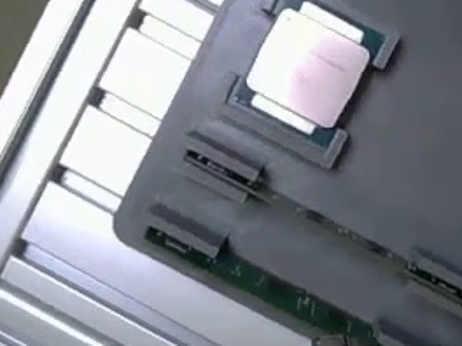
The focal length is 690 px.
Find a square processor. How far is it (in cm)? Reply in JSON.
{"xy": [310, 67], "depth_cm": 28.7}
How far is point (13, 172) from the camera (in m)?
0.319
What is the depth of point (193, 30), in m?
0.311
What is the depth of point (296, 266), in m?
0.308
